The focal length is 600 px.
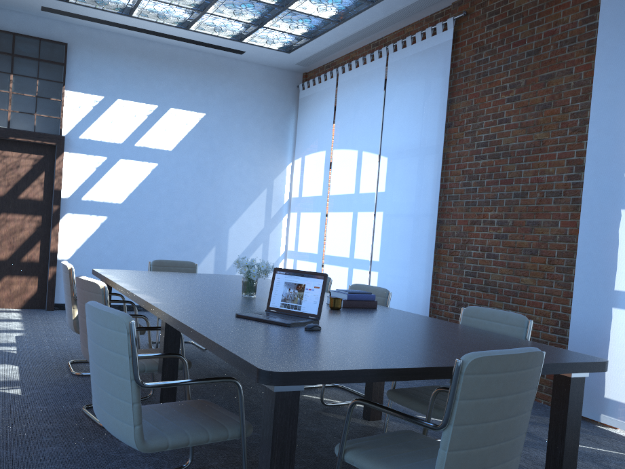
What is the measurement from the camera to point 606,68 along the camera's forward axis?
4898 mm

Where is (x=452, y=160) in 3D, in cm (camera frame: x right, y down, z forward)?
(152, -80, 657)

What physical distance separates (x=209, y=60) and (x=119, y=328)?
301 inches

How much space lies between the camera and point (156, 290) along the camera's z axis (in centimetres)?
438

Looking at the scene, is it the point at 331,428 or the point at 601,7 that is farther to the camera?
the point at 601,7

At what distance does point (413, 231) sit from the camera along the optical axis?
695 centimetres

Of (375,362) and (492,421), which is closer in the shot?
(492,421)

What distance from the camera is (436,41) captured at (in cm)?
686

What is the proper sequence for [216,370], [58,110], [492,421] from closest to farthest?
1. [492,421]
2. [216,370]
3. [58,110]

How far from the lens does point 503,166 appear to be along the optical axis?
5.90 m

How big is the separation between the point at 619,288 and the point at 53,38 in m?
7.62

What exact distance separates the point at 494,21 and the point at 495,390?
4963mm

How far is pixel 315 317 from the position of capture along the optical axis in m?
3.34

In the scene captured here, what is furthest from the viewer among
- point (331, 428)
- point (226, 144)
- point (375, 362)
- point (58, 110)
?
point (226, 144)

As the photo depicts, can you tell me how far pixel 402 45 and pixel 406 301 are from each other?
3.12 metres

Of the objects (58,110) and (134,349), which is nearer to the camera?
(134,349)

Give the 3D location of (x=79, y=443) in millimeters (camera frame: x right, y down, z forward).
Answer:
(-1340, 1202, 3387)

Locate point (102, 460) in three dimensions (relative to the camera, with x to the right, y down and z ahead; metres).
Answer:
(-1.13, 1.22, 3.17)

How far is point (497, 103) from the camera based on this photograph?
238 inches

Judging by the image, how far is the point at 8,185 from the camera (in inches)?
321

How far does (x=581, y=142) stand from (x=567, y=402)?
296 centimetres

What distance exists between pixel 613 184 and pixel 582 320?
1.10m

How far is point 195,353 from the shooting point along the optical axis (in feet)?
20.2
